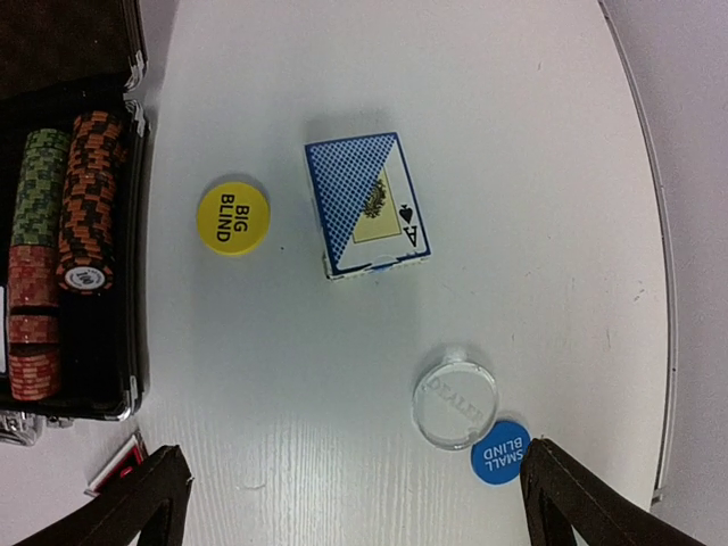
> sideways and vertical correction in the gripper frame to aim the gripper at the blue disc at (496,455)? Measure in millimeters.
You'd move 105 mm to the right and 143 mm down.
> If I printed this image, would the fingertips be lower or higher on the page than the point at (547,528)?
In the image, the fingertips appear higher than the point at (547,528).
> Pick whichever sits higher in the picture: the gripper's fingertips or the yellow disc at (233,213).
In the picture, the yellow disc at (233,213) appears higher than the gripper's fingertips.
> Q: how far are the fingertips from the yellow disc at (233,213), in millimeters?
198 mm.
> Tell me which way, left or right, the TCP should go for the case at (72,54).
Left!
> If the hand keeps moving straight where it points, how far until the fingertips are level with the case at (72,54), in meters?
Roughly 0.181 m.
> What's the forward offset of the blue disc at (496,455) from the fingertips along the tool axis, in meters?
The blue disc at (496,455) is 0.106 m ahead.
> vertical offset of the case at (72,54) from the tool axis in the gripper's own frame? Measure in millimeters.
The TCP, moving up or down in the gripper frame to center on the case at (72,54), needs to go 140 mm up.
